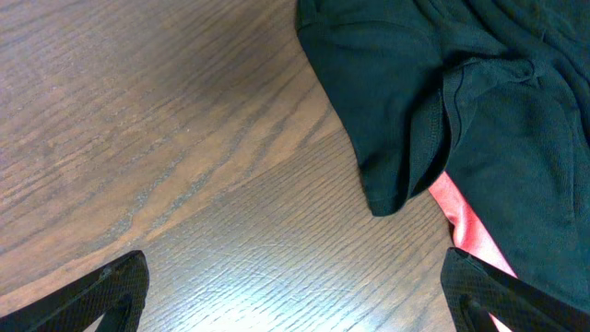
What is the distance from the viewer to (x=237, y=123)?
9.65 inches

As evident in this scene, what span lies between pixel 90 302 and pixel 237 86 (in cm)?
20.3

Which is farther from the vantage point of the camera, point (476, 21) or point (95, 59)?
point (476, 21)

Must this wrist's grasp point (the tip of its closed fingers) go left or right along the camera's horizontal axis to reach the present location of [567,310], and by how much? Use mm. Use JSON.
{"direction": "right", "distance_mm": 55}

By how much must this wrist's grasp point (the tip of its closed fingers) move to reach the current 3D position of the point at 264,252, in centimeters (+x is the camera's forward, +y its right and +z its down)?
(14.4, -2.2, 3.5)

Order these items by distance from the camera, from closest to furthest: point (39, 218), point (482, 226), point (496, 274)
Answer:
point (496, 274)
point (39, 218)
point (482, 226)

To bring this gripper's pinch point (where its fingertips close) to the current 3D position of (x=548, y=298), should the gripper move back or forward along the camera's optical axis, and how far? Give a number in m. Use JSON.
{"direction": "back", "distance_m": 0.032}

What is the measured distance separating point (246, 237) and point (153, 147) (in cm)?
10.3

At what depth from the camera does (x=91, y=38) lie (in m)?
0.239

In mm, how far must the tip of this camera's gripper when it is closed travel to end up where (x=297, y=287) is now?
158

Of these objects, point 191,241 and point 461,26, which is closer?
point 191,241

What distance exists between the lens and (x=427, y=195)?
0.838ft

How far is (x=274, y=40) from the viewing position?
0.254 metres

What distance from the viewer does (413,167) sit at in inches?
9.22

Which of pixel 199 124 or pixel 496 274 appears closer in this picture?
pixel 496 274

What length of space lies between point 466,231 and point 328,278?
0.403ft

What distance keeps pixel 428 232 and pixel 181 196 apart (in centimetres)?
20.7

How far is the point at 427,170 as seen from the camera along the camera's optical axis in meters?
0.237

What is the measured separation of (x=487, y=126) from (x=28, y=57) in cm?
38.3

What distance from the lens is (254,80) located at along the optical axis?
250 mm

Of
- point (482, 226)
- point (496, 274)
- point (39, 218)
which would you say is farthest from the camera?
point (482, 226)

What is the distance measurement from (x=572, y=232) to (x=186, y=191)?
12.98 inches

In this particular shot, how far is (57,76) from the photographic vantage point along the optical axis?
0.770 ft

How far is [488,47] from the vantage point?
26.1cm

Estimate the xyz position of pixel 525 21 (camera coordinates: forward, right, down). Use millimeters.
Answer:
(267, 210, -129)

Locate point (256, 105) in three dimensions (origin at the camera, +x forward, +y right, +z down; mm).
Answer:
(248, -29, -49)

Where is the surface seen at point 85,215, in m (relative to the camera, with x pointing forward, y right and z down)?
(0.229, -0.160, 0.039)
